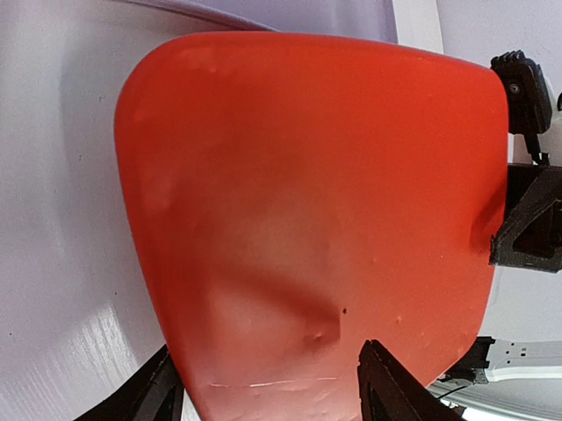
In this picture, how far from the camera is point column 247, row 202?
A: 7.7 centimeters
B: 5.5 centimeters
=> A: 7.7 centimeters
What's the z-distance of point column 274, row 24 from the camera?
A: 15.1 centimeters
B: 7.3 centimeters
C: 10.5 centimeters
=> A: 15.1 centimeters
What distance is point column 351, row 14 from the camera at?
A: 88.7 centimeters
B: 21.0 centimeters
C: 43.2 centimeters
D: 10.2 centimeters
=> B: 21.0 centimeters
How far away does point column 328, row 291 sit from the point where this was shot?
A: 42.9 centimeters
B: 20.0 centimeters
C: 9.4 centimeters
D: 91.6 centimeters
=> C: 9.4 centimeters
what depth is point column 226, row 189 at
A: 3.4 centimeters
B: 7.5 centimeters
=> B: 7.5 centimeters
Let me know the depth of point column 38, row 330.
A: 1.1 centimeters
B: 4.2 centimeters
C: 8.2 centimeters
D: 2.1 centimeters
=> C: 8.2 centimeters
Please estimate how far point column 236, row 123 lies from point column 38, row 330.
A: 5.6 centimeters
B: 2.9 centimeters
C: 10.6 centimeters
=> C: 10.6 centimeters
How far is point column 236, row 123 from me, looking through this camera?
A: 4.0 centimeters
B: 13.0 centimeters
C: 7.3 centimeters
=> C: 7.3 centimeters
